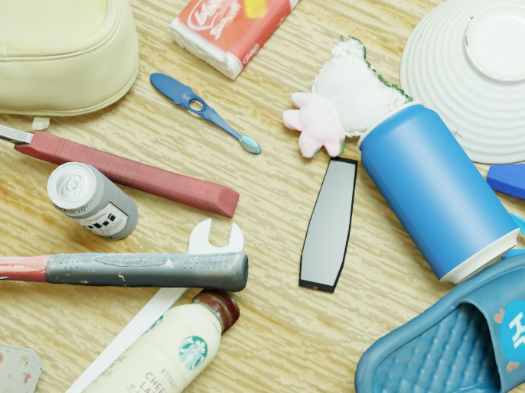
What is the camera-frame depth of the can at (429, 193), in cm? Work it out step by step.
Edges: (386, 118), (487, 264)
Physical size parallel to the image plane: about 15.1 cm
Size in pixels = sqrt((487 - 386)^2 + (264 - 118)^2) = 178 px
Focal length: about 700 px
Distance = focal length * physical size / size in pixels = 700 * 15.1 / 178 = 59.4 cm
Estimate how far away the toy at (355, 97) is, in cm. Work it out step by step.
Edges: (301, 154), (386, 81)
Physical size parallel to the image plane: about 10.2 cm
Size in pixels = sqrt((386 - 301)^2 + (154 - 81)^2) = 112 px
Distance = focal length * physical size / size in pixels = 700 * 10.2 / 112 = 63.7 cm
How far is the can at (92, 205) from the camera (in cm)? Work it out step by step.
Edges: (52, 171), (133, 229)
Physical size parallel to the image plane: about 8.3 cm
Size in pixels = sqrt((133 - 52)^2 + (229 - 171)^2) = 100 px
Distance = focal length * physical size / size in pixels = 700 * 8.3 / 100 = 58.1 cm
